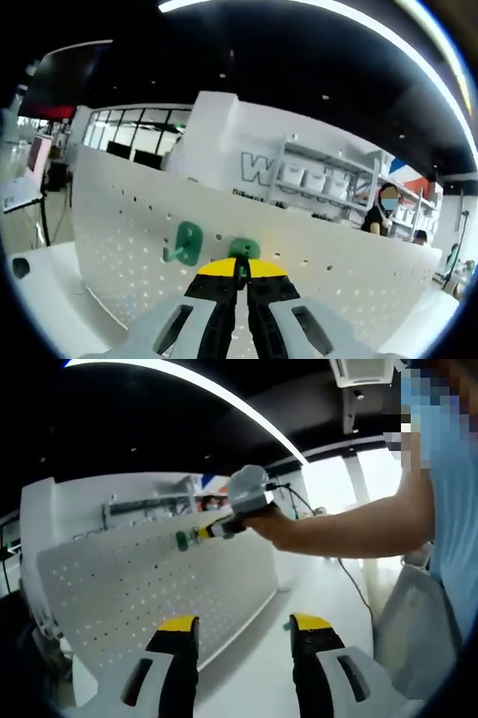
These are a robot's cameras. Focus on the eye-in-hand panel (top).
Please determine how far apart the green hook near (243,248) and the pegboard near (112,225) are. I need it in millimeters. ~176 mm.
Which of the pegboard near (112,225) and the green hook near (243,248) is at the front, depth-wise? The green hook.
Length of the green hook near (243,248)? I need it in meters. ~0.024 m.
